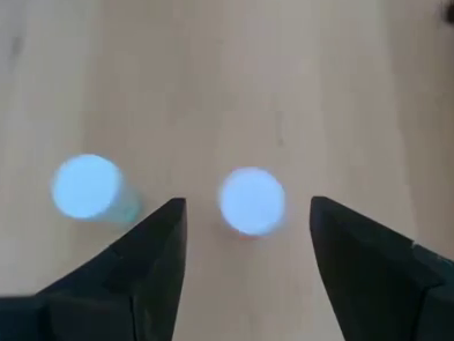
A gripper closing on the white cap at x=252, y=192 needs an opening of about 2.6 centimeters.
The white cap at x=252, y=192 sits 14.8 centimeters from the camera.
